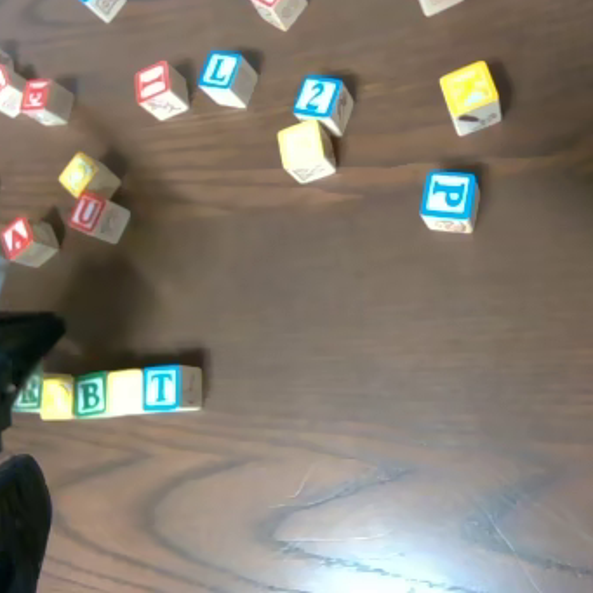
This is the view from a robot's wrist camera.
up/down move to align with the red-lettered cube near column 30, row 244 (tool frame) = 0.09 metres down
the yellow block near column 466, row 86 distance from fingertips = 0.32 metres
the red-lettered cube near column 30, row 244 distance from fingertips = 0.44 metres
